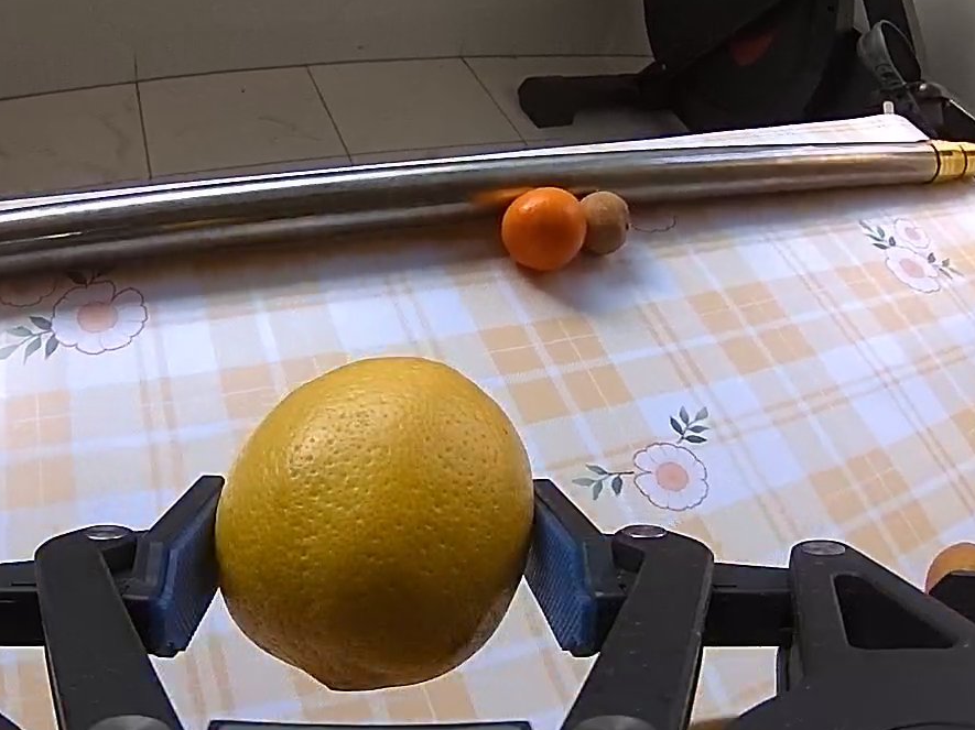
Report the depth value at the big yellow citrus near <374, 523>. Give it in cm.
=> 10.7 centimeters
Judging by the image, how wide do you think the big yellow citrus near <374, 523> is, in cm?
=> 4.6 centimeters
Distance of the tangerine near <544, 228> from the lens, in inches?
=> 13.7 inches
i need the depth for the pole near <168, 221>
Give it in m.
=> 0.333 meters
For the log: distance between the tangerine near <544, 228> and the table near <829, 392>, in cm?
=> 15.0 centimeters
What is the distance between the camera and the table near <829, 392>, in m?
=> 0.326 meters
